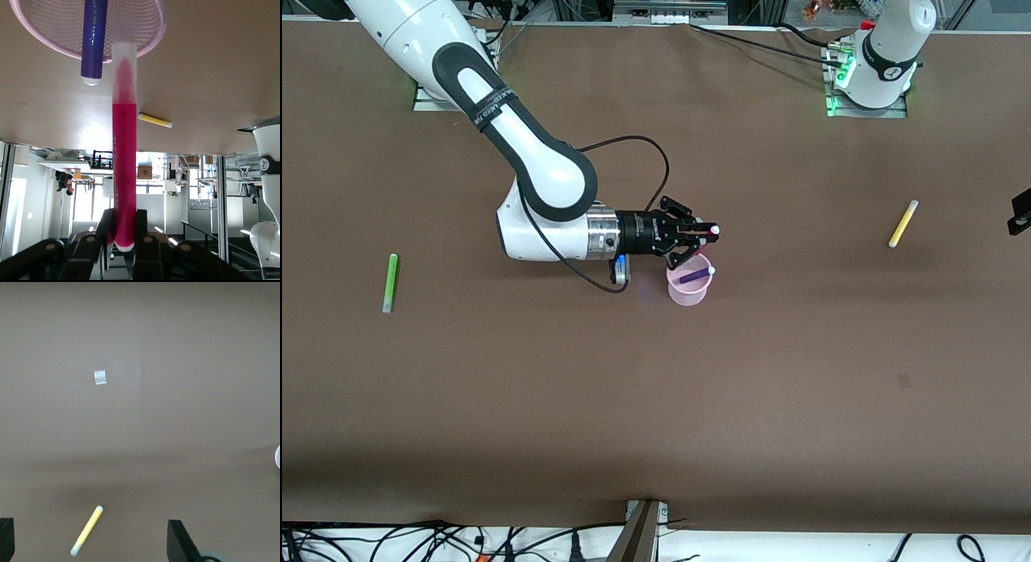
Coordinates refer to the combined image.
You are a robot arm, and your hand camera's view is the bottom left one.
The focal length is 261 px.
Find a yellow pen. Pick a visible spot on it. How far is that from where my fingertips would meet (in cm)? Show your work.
Where the fingertips would meet: at (91, 524), depth ~ 16.4 cm
Yellow pen: at (87, 530), depth ~ 59.5 cm
Forward = object depth - fingertip depth = 59.5 - 16.4 = 43.1 cm
Right of the fingertips ~ -3.5 cm
Down from the fingertips ~ 17.7 cm
Straight-line distance = sqrt(forward**2 + right**2 + down**2) = sqrt(43.1**2 + (-3.5)**2 + 17.7**2) = 46.7 cm
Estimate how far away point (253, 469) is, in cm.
59.9
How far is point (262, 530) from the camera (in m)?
0.612
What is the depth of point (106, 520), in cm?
60.3
